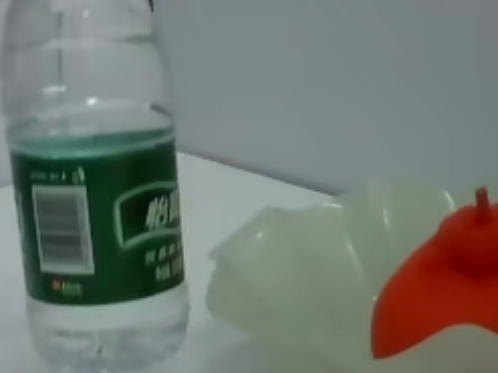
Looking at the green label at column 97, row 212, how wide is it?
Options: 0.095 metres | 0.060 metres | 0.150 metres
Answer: 0.060 metres
